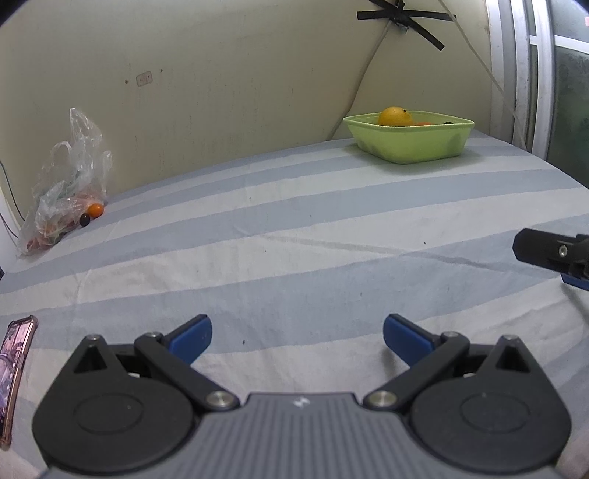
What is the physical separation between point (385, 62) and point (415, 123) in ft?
0.473

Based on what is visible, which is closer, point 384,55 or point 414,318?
point 414,318

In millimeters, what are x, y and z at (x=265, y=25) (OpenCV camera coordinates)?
(-65, -407, 362)

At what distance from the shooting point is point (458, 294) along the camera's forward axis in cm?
16.7

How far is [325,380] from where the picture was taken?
0.141m

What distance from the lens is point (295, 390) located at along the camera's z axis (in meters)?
0.139

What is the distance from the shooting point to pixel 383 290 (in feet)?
0.601

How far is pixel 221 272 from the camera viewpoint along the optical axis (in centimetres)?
22.5

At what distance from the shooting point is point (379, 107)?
48.4 centimetres

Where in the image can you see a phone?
(17, 372)

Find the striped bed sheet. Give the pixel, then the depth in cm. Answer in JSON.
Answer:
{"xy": [295, 228], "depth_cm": 25.7}

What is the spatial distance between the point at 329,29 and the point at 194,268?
47.2 cm

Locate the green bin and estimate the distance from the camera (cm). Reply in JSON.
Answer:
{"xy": [409, 142], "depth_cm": 31.3}

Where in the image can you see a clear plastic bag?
(70, 184)

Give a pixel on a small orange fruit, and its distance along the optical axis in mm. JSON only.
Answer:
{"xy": [96, 210], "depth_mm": 414}

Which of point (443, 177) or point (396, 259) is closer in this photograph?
point (396, 259)

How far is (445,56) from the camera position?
41.2 cm

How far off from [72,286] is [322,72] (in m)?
0.528

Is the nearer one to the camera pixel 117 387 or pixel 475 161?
pixel 117 387

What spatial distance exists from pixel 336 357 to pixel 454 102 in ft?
2.005

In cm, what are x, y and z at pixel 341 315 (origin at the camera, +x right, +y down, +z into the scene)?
(2.6, 4.0, 17.3)

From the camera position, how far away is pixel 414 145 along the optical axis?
12.52 inches
